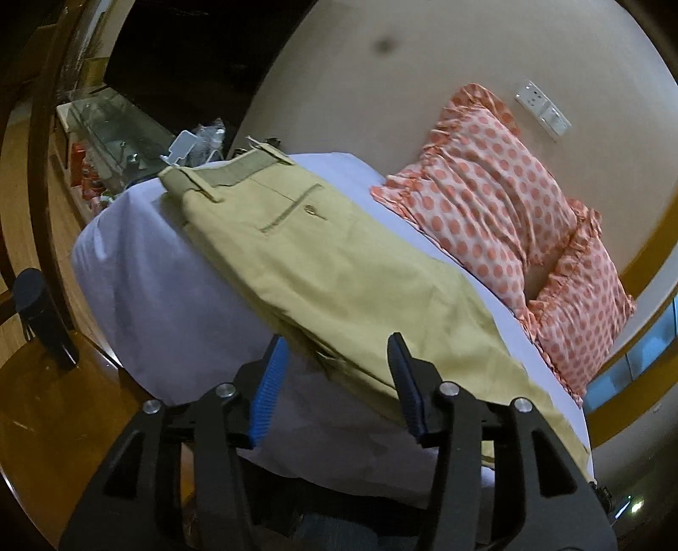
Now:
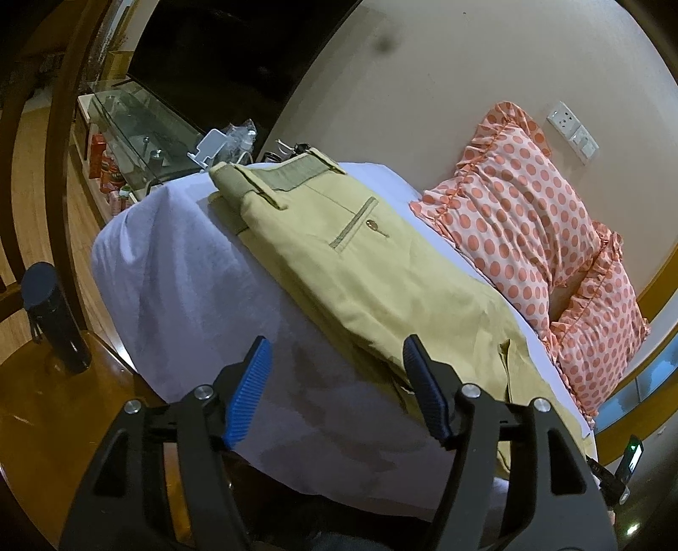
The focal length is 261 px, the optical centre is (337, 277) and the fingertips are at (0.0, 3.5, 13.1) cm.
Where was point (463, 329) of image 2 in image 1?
[405, 303]
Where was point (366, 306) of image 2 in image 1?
[285, 281]
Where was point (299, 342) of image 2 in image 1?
[234, 316]
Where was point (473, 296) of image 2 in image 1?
[419, 271]
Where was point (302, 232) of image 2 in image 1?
[233, 220]
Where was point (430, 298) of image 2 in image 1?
[362, 273]
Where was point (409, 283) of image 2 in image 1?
[339, 260]
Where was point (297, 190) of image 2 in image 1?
[241, 184]
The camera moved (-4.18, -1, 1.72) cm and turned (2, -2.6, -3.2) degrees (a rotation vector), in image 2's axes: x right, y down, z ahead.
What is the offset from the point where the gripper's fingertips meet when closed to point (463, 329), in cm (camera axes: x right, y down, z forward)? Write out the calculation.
In image 1: (405, 303)
Lens distortion: too large to triangulate
Estimated depth ≈ 21.0 cm
Right of the camera ≈ 11.2 cm
Down from the camera ≈ 4.6 cm
From the fingertips = (right, down, depth) - fingertips = (11.2, 4.6, 21.0) - (0.0, 3.5, 13.1) = (11.2, 1.1, 7.9) cm
Between the fingers? no
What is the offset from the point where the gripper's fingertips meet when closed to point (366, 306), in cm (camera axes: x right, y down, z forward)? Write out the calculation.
In image 1: (285, 281)
Lens distortion: small
Without the rotation = (285, 281) rotated by (-2, 2.6, 3.2) degrees = (297, 287)
Shift in x = 297 - 366 = -69 px
Pixels from centre = 297 - 337 = -40 px
Depth = (focal length · move right - pixels from centre · move ahead) / shift = (261 · (-4.18) - (-40) · 1.72) / (-69) = (-1090.98 - (-68.8)) / (-69) = -1022.18 / (-69) = 14.8 cm
Right of the camera = (x - centre x) · depth / focal length = (366 - 337) · 14.8 / 261 = 1.6 cm
Down from the camera = (y - centre y) · depth / focal length = (306 - 277) · 14.8 / 261 = 1.6 cm
From the fingertips = (right, down, depth) - fingertips = (1.6, 1.6, 14.8) - (0.0, 3.5, 13.1) = (1.6, -1.9, 1.7) cm
Between the fingers? no
